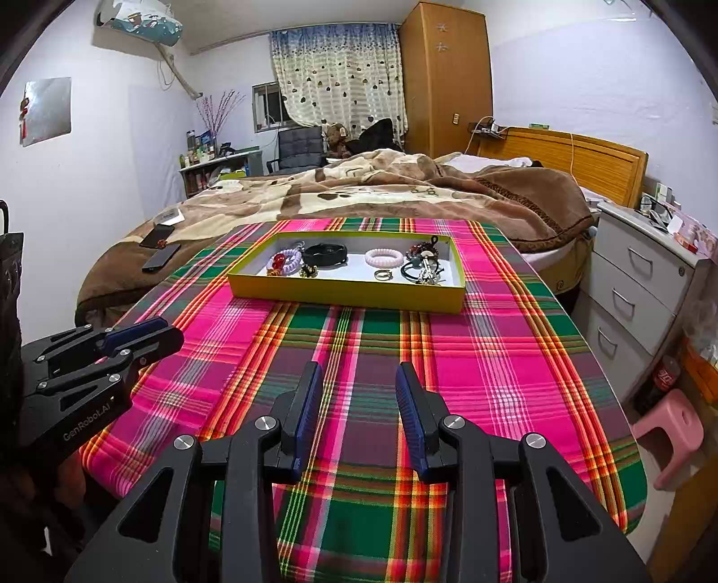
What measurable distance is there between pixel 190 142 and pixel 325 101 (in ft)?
4.679

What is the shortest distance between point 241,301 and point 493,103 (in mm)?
2383

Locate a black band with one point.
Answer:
(324, 254)

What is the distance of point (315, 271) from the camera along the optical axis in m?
0.368

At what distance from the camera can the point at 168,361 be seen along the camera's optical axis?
23.5 cm

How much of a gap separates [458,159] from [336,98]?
1.491 meters

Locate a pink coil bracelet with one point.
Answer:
(383, 256)

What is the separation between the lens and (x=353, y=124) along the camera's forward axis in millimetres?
2384

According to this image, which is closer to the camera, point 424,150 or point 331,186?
point 331,186

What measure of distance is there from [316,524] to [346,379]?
0.120 metres

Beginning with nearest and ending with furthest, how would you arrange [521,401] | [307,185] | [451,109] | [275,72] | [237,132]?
[521,401], [307,185], [451,109], [275,72], [237,132]

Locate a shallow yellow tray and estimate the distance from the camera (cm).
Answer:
(345,296), 30.0 cm

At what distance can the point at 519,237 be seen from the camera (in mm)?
684

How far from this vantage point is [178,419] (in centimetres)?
17.8

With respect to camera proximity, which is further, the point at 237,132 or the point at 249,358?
the point at 237,132

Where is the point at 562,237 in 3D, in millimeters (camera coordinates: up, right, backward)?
(195, 625, -650)

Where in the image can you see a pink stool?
[671, 429]

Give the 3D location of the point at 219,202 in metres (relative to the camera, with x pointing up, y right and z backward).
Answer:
(0.434, -0.603, -1.053)

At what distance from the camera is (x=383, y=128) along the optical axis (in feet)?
7.705

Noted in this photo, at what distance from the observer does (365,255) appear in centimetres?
39.5

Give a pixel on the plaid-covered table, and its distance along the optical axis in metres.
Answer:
(494, 350), 0.234 metres

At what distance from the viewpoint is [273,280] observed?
0.307 meters
